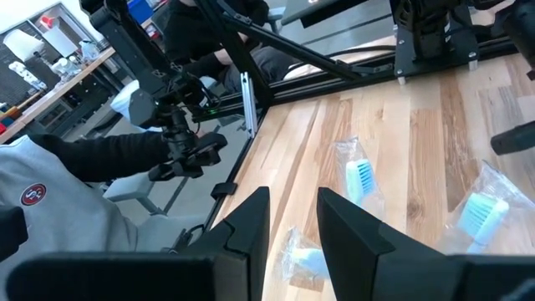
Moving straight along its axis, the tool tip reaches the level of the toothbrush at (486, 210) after 17 millimetres.
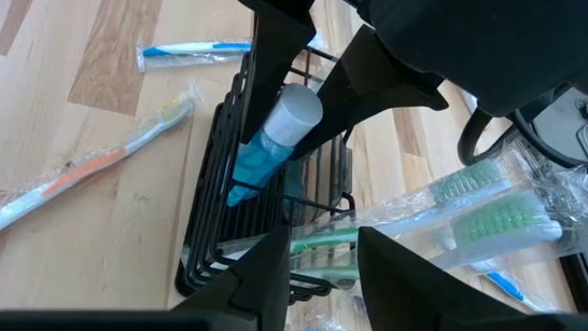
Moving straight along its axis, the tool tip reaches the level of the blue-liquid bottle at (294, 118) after 57 millimetres.
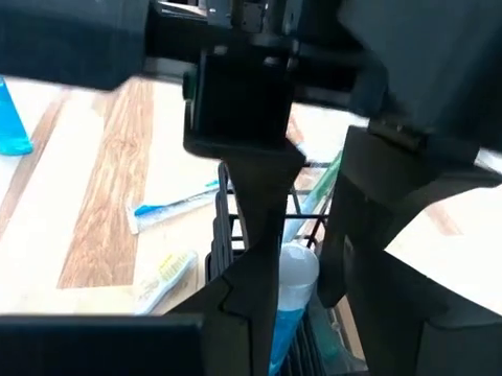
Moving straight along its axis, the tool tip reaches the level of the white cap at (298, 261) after 26 millimetres.
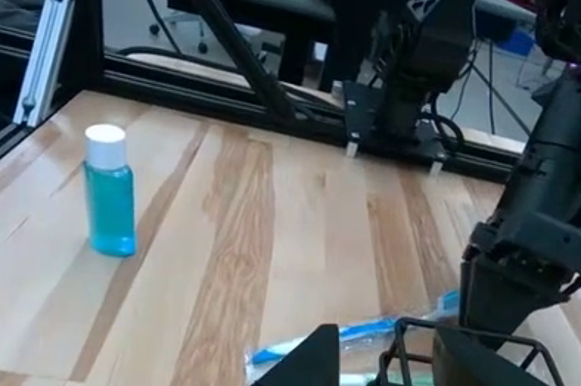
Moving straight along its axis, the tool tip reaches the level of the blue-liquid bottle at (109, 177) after 205 millimetres.
